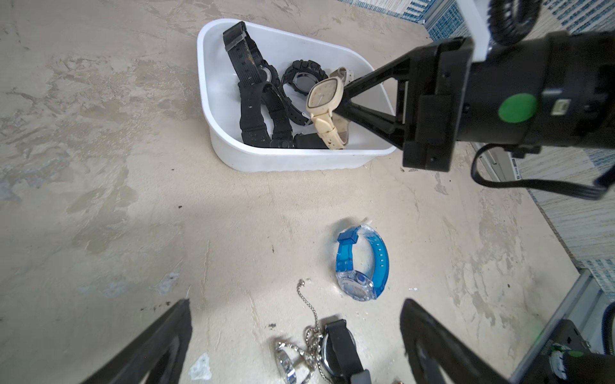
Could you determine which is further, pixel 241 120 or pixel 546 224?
pixel 546 224

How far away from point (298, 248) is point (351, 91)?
0.157 meters

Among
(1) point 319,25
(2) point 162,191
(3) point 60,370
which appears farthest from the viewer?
(1) point 319,25

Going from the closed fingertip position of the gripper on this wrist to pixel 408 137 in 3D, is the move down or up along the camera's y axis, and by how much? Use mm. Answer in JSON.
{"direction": "up", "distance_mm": 83}

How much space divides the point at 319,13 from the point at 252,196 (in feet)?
1.346

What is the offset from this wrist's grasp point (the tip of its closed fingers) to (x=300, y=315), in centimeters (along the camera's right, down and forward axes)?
(0.3, 6.9, 11.8)

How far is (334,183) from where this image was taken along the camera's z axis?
0.952 ft

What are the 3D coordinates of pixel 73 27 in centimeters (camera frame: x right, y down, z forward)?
(-24.6, -16.4, 23.5)

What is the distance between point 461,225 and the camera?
36.0 cm

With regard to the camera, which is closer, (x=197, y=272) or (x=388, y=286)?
(x=197, y=272)

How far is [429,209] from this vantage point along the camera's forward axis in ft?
1.128

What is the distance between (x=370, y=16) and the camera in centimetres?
53.1

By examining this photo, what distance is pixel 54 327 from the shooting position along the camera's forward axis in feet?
0.492

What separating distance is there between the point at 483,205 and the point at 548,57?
0.380 m

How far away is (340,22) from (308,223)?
43.2cm

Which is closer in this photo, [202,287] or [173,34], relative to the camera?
[202,287]

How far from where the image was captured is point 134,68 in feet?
0.800

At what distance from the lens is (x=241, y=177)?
243mm

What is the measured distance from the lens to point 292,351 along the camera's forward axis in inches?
7.82

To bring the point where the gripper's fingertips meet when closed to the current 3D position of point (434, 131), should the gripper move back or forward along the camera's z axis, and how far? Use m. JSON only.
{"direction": "forward", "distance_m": 0.040}

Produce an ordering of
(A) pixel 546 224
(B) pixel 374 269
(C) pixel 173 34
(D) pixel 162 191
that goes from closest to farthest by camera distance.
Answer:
1. (D) pixel 162 191
2. (B) pixel 374 269
3. (C) pixel 173 34
4. (A) pixel 546 224

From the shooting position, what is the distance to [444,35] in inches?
24.61

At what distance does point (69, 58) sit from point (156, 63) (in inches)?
3.07

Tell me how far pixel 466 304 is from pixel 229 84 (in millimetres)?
428

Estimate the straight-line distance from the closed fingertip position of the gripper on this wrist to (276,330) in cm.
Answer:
13.1

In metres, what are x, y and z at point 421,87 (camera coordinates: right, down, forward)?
(0.082, -0.061, 0.141)

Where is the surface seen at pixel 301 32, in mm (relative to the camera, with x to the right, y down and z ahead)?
(9, -264, 395)
